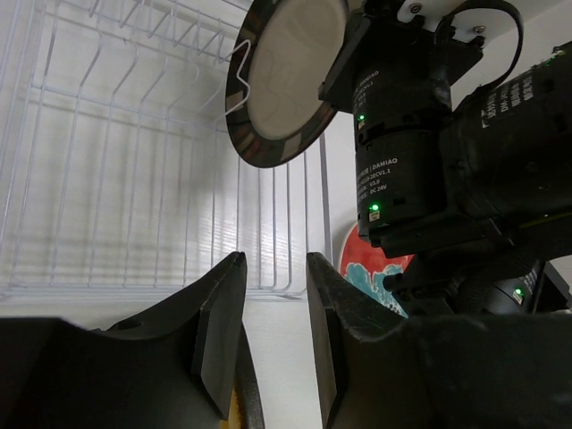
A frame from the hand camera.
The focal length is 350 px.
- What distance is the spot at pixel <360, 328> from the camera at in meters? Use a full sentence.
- The estimated depth of the spot at pixel <360, 328> from the camera is 0.069 m.
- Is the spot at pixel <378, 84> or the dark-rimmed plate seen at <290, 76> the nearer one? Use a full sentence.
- Between the spot at pixel <378, 84> and the dark-rimmed plate seen at <290, 76>, the one that comes first in depth is the spot at pixel <378, 84>.
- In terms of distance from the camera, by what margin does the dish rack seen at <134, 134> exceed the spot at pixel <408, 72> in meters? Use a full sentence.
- The depth of the dish rack seen at <134, 134> exceeds that of the spot at pixel <408, 72> by 0.210 m.
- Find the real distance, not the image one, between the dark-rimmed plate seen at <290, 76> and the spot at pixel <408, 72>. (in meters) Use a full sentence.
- Measured in 3D, the distance from the dark-rimmed plate seen at <290, 76> to the spot at pixel <408, 72> is 0.188 m.
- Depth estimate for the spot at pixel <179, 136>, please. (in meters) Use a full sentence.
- The spot at pixel <179, 136> is at a depth of 0.424 m.
